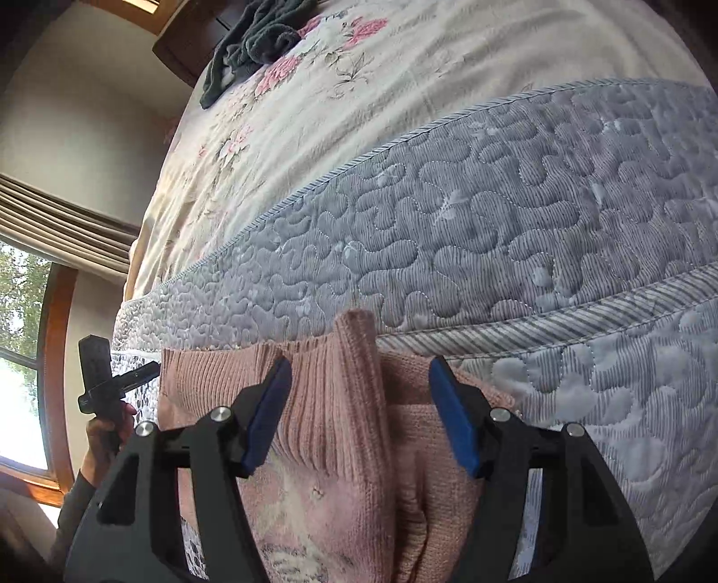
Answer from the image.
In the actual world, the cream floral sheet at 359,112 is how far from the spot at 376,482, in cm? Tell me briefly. Roughly 30.1 cm in a straight line.
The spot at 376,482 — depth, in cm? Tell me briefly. I'd estimate 8.9 cm.
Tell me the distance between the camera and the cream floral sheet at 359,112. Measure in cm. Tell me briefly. The depth is 24.0 cm.
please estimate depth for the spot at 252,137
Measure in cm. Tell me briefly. Estimated at 41.3 cm.
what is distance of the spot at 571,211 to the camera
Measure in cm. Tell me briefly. Its depth is about 10.6 cm.
